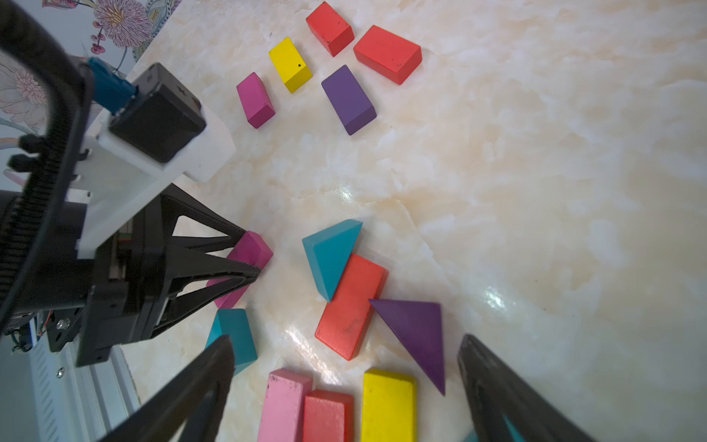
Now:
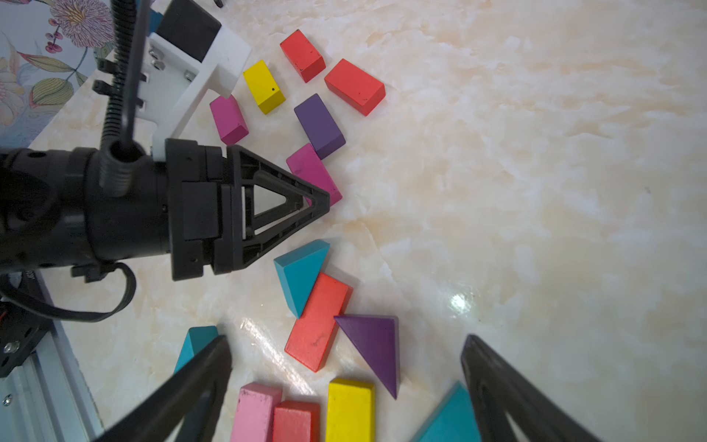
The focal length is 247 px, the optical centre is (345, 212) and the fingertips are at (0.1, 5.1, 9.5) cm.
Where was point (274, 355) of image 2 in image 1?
[303, 340]
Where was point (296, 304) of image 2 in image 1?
[327, 287]
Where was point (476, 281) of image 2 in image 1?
[538, 263]
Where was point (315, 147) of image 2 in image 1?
[344, 122]
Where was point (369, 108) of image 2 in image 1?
[403, 76]
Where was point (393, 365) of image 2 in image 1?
[440, 357]
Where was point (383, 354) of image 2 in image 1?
[426, 344]
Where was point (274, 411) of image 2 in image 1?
[304, 400]
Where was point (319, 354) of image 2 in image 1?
[352, 342]
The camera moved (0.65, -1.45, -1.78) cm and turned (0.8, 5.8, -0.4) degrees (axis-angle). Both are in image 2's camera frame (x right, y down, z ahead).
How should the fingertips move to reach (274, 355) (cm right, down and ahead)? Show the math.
In image 1: (303, 340)
Lens distortion: small
Without the rotation = (303, 340) rotated by (-0.8, -5.8, 0.4) degrees = (275, 347)
Disparity in y = 347 - 355 = -8 px, too small to triangulate
Estimated depth ≈ 19.9 cm
Right of the camera ≈ -5.7 cm
Down from the camera ≈ 10.8 cm
Offset = (right, down, depth) - fingertips = (-5.7, 10.8, 19.9) - (0.1, 5.1, 9.5) = (-5.8, 5.7, 10.4) cm
Between the fingers? no
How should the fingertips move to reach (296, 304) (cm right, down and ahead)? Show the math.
In image 1: (327, 287)
Lens distortion: small, but non-square pixels can throw off triangulation
Estimated depth ≈ 18.3 cm
Right of the camera ≈ -3.6 cm
Down from the camera ≈ 6.4 cm
Offset = (right, down, depth) - fingertips = (-3.6, 6.4, 18.3) - (0.1, 5.1, 9.5) = (-3.7, 1.3, 8.8) cm
Between the fingers? no
